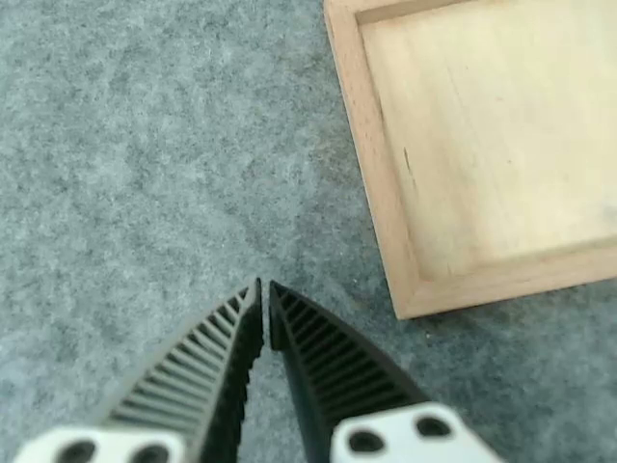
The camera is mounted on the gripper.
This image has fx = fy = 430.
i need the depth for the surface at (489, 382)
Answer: 12.7 cm
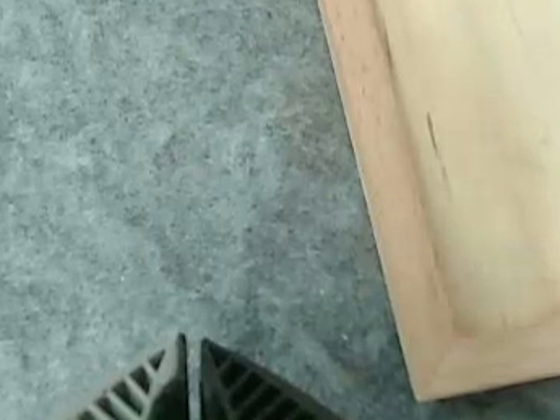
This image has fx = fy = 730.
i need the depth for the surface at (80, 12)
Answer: 16.0 cm
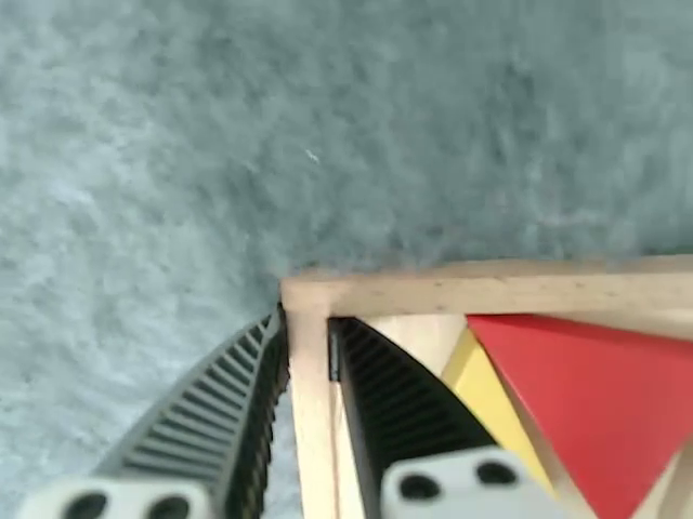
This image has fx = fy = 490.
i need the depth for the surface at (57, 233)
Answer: 10.8 cm
